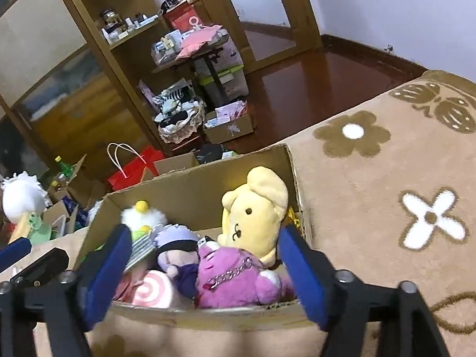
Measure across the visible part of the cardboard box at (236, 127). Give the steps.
Real span: about 24.1 cm
Edges: (206, 136), (253, 122)
Span in pixels = sqrt((253 - 206)^2 + (136 - 122)^2) = 49 px
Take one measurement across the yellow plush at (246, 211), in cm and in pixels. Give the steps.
Real span: about 6.0 cm
Edges: (223, 206), (282, 220)
Span in pixels = sqrt((282 - 223)^2 + (220 - 206)^2) = 61 px
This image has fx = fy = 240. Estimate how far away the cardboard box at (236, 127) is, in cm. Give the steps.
Distance from the camera = focal length * real span / span in pixels = 240 * 24.1 / 49 = 118.0 cm
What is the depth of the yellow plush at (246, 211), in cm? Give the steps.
Distance from the camera = focal length * real span / span in pixels = 240 * 6.0 / 61 = 23.6 cm
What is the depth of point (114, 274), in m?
0.087
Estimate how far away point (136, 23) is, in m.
1.147
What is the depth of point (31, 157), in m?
1.373
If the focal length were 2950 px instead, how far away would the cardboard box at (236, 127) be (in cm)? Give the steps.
Distance from the camera = focal length * real span / span in pixels = 2950 * 24.1 / 49 = 1450.9 cm
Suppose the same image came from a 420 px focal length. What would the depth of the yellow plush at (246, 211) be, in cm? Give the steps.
Distance from the camera = focal length * real span / span in pixels = 420 * 6.0 / 61 = 41.3 cm
